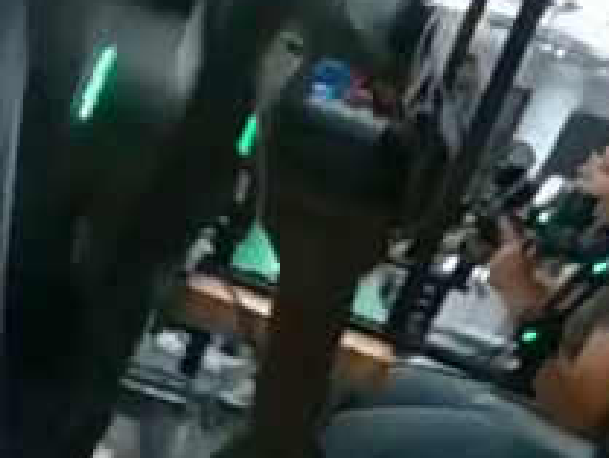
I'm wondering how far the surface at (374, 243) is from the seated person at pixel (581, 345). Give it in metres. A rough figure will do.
Approx. 1.3m.
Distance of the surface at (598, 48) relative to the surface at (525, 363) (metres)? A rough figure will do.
Approx. 3.6m.
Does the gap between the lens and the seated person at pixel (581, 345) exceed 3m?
No.
